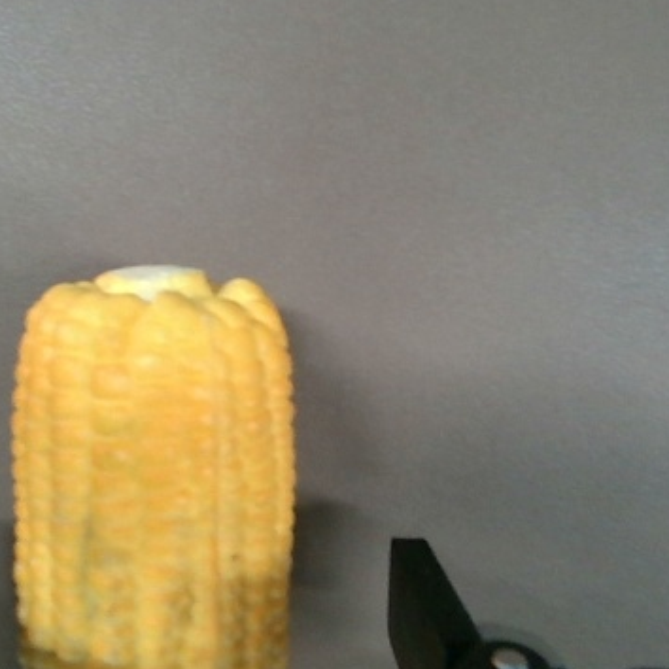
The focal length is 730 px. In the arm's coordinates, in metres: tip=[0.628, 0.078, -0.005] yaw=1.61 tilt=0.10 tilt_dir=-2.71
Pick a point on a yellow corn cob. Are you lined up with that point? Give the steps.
Yellow corn cob: at (152, 426)
Going straight down, the gripper lands at: (181, 554)
Gap right in the image ≈ 0.001 m
Gap up in the image ≈ 0.039 m
Image right, in the arm's axes = (cos(yaw), sin(yaw)) = (cos(1.61), sin(1.61)) = (-0.039, 0.999)
Image up, in the arm's axes = (-sin(yaw), cos(yaw)) = (-0.999, -0.039)
Move = gap right × image right + gap up × image up = 0.001 × (-0.039, 0.999) + 0.039 × (-0.999, -0.039) = (-0.039, -0.001) m
New position = tip + move = (0.628, 0.078) + (-0.039, -0.001) = (0.589, 0.077) m
Distance to move = √((-0.039)² + (-0.001)²) = 0.039 m
Lined up (within 0.02 m)? 0.039 ≥ 0.02, so no
